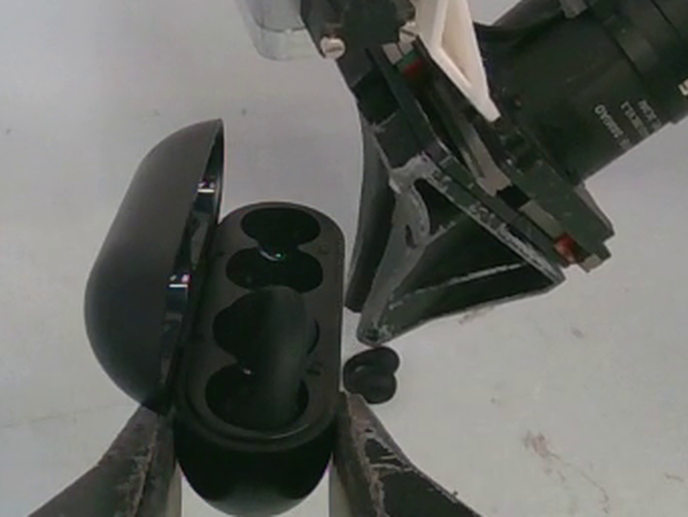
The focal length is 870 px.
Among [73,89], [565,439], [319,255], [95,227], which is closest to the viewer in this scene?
[319,255]

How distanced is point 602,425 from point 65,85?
31.4cm

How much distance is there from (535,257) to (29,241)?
8.39 inches

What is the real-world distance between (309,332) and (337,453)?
0.022 meters

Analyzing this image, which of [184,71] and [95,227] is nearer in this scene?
[95,227]

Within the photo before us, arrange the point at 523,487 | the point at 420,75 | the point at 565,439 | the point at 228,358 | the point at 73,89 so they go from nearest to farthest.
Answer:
the point at 228,358 < the point at 420,75 < the point at 523,487 < the point at 565,439 < the point at 73,89

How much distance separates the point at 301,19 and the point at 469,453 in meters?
0.194

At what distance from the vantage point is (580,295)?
1.369ft

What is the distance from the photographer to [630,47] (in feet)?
0.814

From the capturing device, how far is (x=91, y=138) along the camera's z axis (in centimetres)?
42.8

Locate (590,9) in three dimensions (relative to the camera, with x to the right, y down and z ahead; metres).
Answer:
(0.068, -0.069, 0.252)

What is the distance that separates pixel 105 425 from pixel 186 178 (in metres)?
0.195

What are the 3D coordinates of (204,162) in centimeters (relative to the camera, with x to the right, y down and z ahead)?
(-2.4, -1.6, 14.4)

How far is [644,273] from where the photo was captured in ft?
1.442

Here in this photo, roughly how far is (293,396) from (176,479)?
2.0 centimetres

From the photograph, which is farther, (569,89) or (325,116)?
(325,116)

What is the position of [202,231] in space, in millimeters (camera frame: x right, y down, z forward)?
(-24, -4, 142)

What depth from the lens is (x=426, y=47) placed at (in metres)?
0.225

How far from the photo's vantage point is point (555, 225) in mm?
277

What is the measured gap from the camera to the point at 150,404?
11.9 centimetres

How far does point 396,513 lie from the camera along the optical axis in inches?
3.59

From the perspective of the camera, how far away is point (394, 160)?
24.3 cm

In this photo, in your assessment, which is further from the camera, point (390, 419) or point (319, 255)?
point (390, 419)
